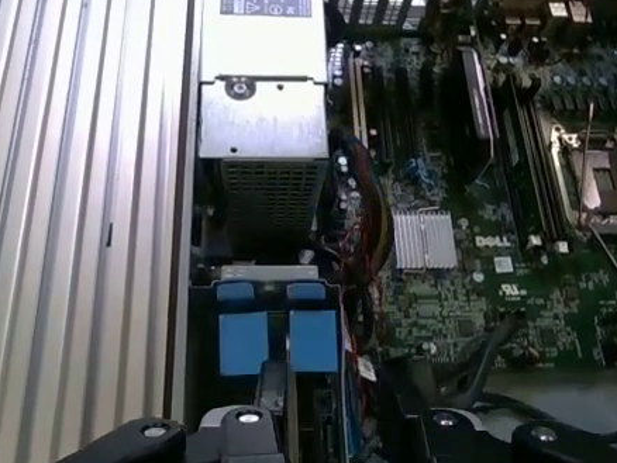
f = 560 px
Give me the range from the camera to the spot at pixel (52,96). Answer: 44.3 centimeters
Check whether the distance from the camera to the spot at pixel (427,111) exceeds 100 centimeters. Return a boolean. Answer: false
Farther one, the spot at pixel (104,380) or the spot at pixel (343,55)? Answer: the spot at pixel (343,55)
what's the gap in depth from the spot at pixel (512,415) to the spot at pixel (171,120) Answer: 5.8 centimeters
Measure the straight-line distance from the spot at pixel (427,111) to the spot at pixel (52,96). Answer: 30.6 centimeters
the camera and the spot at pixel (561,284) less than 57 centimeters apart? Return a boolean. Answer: true
